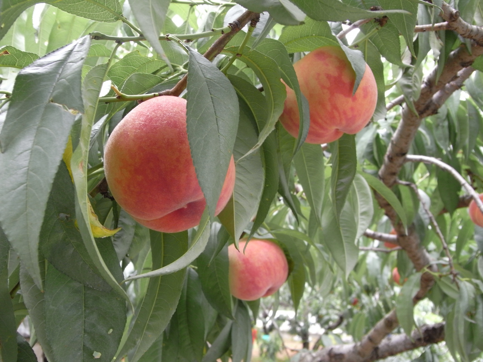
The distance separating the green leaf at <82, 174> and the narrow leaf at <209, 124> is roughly 7.3 cm.
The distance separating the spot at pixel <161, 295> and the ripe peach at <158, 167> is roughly 10.3 cm.
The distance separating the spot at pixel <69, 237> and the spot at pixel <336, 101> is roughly 20.3 cm.
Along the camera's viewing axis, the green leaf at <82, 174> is 29.8 cm out.
